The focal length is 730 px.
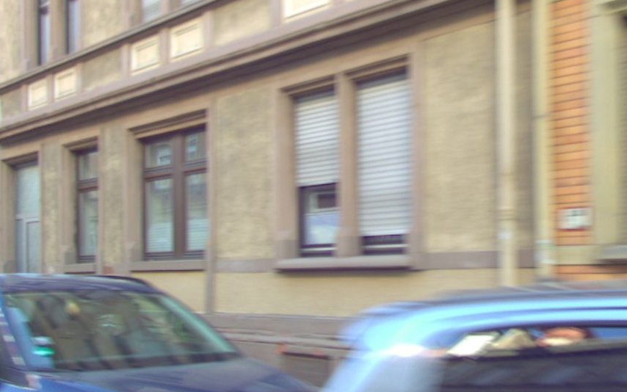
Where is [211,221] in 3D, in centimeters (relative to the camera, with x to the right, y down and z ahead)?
(-144, 36, 1065)

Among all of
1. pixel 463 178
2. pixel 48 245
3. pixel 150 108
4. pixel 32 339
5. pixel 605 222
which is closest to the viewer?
pixel 32 339

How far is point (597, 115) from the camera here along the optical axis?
5937 mm

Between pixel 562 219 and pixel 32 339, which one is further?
pixel 562 219

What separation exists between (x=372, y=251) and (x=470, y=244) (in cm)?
148

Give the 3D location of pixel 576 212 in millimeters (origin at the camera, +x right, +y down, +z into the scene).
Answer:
(2225, 130, 6038)

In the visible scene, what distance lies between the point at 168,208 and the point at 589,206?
7.01 metres

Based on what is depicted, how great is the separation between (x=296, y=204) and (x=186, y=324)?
4053 millimetres

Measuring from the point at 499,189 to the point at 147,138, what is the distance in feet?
19.7

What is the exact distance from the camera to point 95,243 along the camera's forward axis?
12801 mm

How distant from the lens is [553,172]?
6.21 meters

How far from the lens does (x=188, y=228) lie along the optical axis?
10.4 meters

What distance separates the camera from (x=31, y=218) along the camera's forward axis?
13.6 m

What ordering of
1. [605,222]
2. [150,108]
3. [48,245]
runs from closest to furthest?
[605,222]
[150,108]
[48,245]

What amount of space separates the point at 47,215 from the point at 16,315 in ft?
30.1

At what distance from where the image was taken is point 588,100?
600 centimetres

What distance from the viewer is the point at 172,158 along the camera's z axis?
1065cm

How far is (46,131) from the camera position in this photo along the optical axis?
12.8m

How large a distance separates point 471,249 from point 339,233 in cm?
204

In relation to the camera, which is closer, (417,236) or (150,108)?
(417,236)

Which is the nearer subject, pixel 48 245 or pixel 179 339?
pixel 179 339

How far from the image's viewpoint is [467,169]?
6.86m

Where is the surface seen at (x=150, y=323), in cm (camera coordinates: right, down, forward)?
(-100, 76, 454)
